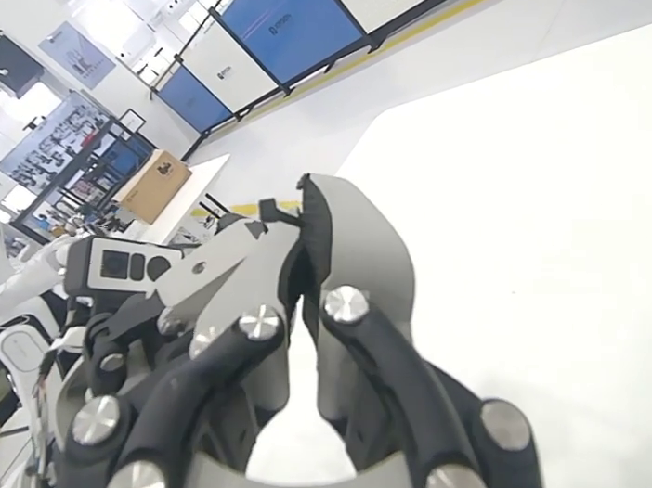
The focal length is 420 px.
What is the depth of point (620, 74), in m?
0.381
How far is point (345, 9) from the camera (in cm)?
304.5
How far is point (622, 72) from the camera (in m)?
0.381
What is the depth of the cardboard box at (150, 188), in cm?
181.0
